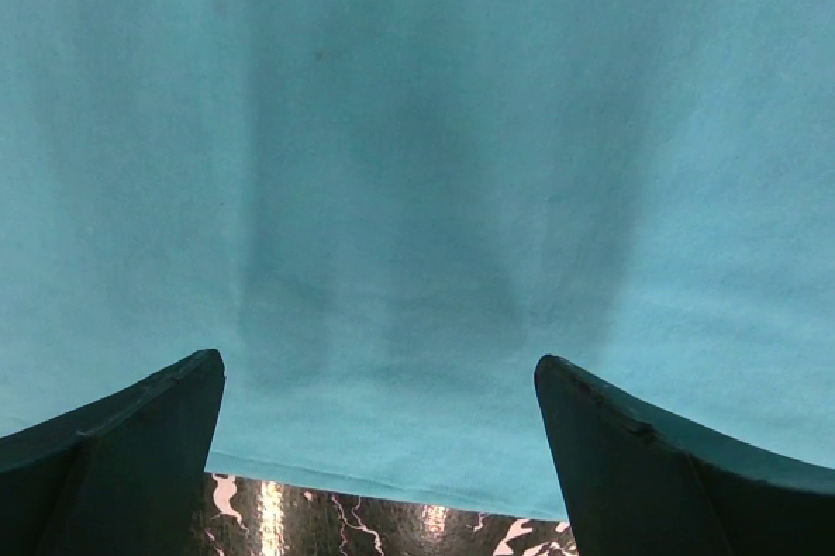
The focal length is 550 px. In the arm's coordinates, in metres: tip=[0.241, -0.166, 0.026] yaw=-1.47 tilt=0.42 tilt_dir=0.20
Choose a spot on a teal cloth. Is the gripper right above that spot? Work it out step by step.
Teal cloth: pixel (389, 180)
Going straight down, the gripper lands at: (383, 338)
Offset right in the image ≈ 0.002 m
Offset up in the image ≈ 0.048 m
Image right, in the arm's axes = (cos(yaw), sin(yaw)) = (cos(-1.47), sin(-1.47)) = (0.101, -0.995)
Image up, in the arm's axes = (-sin(yaw), cos(yaw)) = (0.995, 0.101)
Move = offset right × image right + offset up × image up = 0.002 × (0.101, -0.995) + 0.048 × (0.995, 0.101) = (0.048, 0.003) m
Goal = tip + move = (0.241, -0.166) + (0.048, 0.003) = (0.289, -0.163) m
Distance to move = √(0.048² + 0.003²) = 0.048 m
Lined up (within 0.02 m)? 0.048 ≥ 0.02, so no
